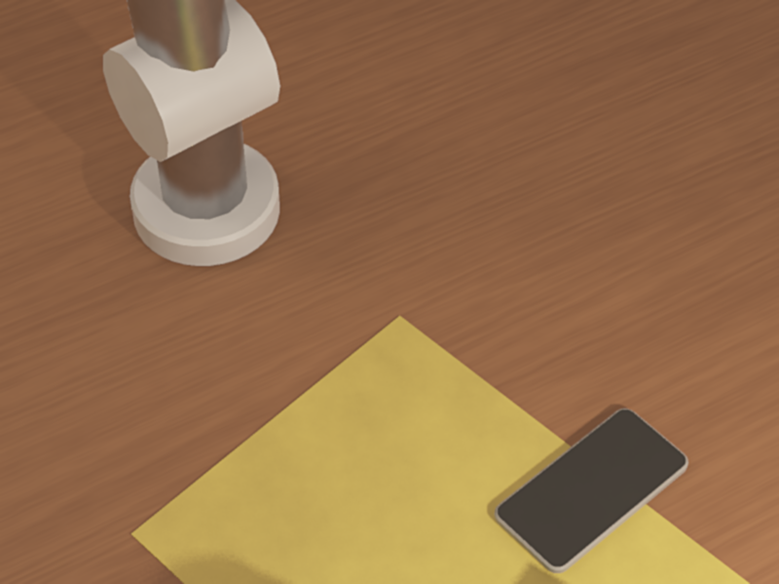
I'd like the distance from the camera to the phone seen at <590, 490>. 1.37 m
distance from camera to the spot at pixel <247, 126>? 1.64 m
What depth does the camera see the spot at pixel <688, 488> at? 1.38 m
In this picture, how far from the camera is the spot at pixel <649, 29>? 1.73 m
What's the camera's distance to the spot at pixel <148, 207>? 1.52 m
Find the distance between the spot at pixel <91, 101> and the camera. 1.66 m
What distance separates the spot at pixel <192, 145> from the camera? 1.44 m
